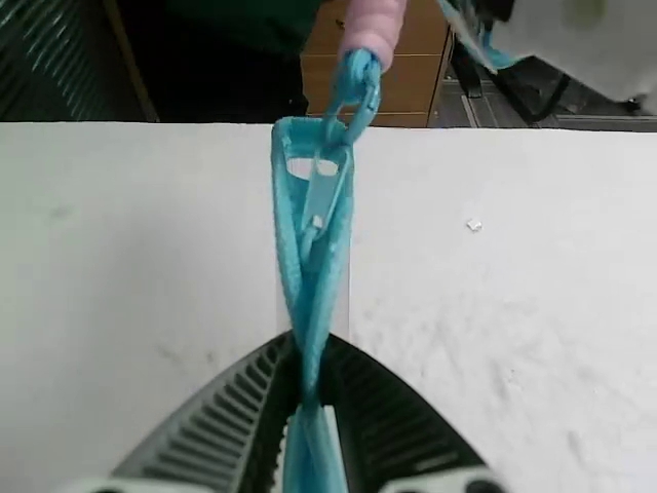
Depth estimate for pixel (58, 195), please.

47.0 centimeters.

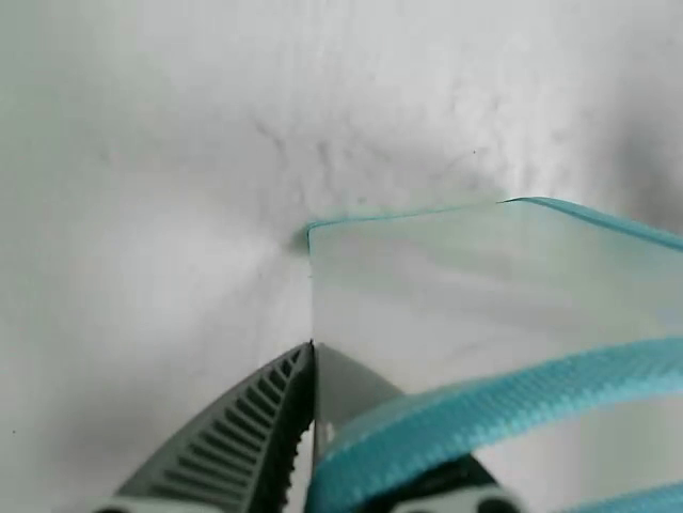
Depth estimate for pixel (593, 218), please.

26.1 centimeters.

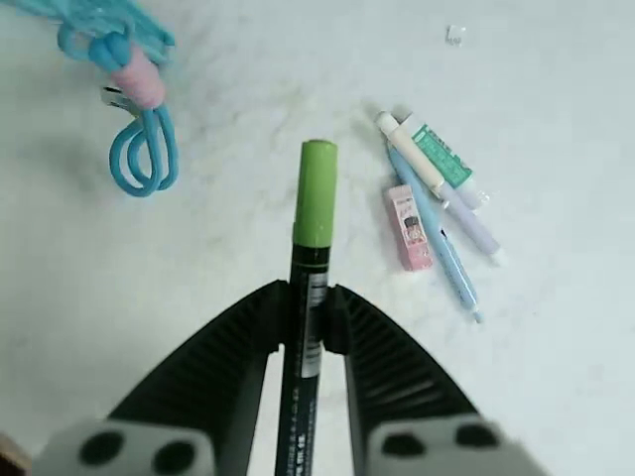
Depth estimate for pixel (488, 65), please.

34.1 centimeters.

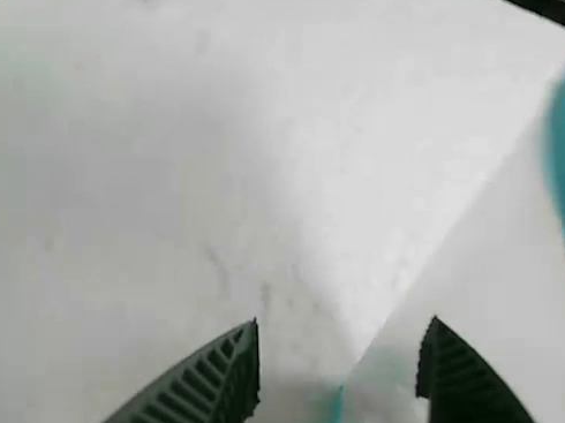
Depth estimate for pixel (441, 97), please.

37.0 centimeters.

